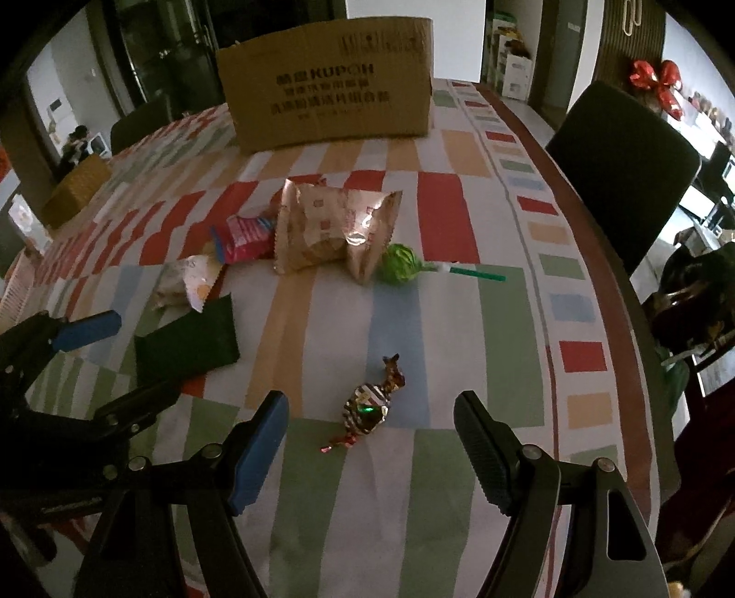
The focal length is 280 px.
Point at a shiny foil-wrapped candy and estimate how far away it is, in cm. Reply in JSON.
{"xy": [366, 410], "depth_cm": 13.2}
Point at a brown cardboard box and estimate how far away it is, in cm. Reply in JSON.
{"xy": [353, 77], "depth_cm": 21.6}
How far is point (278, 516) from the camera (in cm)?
11.8
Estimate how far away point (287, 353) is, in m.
0.166
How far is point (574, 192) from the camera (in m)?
0.232
